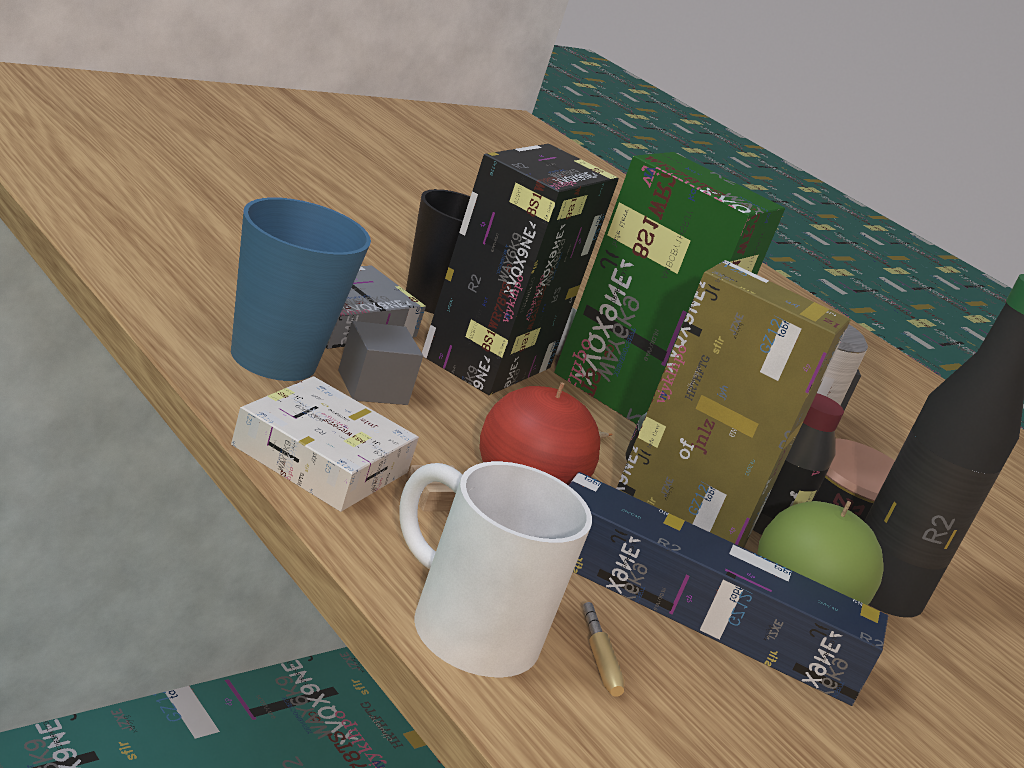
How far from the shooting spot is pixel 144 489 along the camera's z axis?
1658mm

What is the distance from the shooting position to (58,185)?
3.429 ft

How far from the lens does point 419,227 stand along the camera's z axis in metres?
1.028

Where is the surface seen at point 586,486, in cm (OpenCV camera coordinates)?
(4.5, 6.2, 78.8)

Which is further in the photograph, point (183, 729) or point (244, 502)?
point (183, 729)

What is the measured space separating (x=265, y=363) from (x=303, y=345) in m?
0.029

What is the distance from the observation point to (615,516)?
76.7 cm

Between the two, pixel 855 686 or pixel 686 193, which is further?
pixel 686 193

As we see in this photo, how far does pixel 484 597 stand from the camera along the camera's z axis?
64.9 cm

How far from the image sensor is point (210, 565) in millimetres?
1805

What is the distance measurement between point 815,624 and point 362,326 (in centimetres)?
36.1

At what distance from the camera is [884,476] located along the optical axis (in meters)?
0.954

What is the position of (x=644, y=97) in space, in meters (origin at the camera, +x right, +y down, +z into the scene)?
(0.653, -1.411, 6.409)

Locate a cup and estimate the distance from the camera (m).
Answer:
[292,284], 0.834 m

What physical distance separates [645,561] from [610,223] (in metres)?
0.302

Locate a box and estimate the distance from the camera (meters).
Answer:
(324, 442), 0.769 meters

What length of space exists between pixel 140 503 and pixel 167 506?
0.136 feet

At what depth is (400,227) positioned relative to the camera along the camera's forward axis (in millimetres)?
1197

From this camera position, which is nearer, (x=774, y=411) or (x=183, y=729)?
(x=774, y=411)
